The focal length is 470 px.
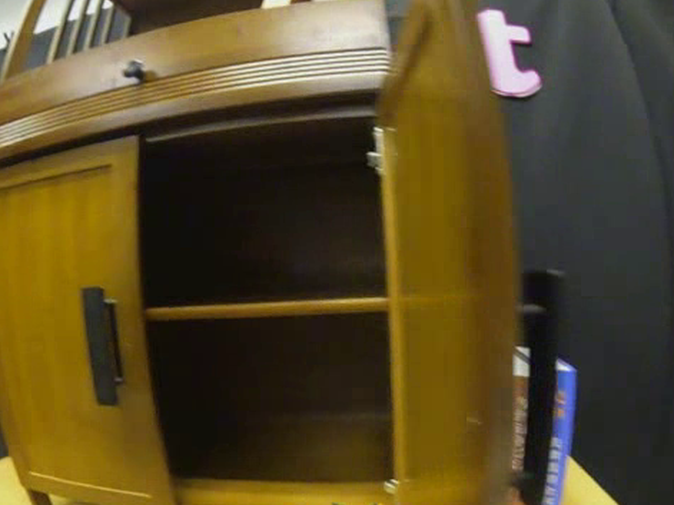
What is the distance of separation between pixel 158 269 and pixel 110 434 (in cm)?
24.6

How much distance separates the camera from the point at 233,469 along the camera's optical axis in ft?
1.941

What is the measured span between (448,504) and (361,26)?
1.723 feet

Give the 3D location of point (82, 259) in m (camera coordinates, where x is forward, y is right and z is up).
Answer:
(0.492, -0.306, -0.003)

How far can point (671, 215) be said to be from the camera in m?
0.878

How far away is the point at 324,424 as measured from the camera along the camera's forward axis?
31.63 inches

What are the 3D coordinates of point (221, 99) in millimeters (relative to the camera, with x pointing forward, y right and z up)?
(480, -128, 198)

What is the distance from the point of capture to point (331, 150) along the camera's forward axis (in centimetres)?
65.7

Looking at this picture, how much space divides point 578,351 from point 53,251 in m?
1.012

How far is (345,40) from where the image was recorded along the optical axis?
47.3 centimetres

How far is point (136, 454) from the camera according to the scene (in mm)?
481

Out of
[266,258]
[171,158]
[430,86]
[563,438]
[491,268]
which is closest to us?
[491,268]

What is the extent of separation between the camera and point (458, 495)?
7.42 inches

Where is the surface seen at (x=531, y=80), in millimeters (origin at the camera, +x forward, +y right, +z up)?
(959, 459, 475)

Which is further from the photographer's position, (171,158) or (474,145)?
(171,158)

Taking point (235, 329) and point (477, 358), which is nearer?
point (477, 358)

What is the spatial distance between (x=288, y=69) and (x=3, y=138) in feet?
1.354

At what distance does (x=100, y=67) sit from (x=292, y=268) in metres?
0.526

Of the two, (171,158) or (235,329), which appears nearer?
(171,158)

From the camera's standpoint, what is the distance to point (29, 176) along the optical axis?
1.660ft

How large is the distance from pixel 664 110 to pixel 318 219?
0.898 meters

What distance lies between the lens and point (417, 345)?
0.334 meters

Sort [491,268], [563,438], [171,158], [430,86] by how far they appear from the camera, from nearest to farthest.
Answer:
[491,268] < [430,86] < [563,438] < [171,158]
